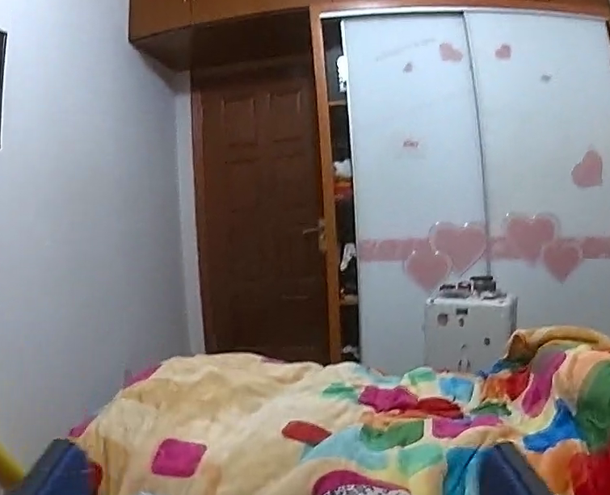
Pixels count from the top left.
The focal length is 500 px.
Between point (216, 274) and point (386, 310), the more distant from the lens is point (216, 274).
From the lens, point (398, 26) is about 2.29 metres away.
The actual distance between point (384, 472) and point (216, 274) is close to 2.49 metres.
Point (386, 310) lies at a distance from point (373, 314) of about 0.06 metres.
